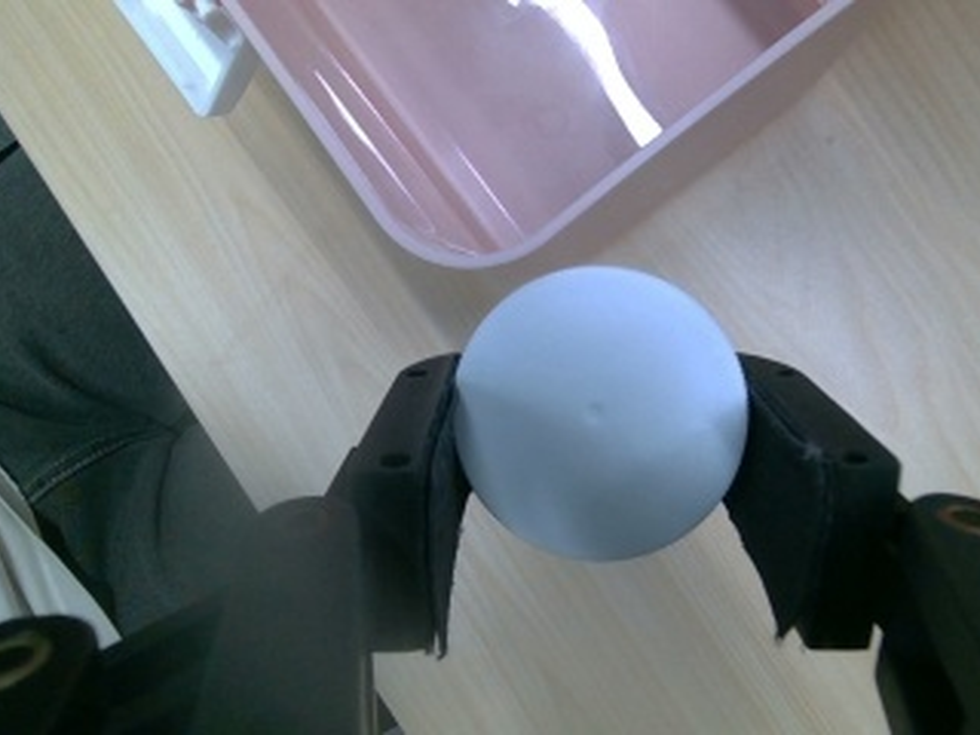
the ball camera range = 9 cm
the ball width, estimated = 4 cm
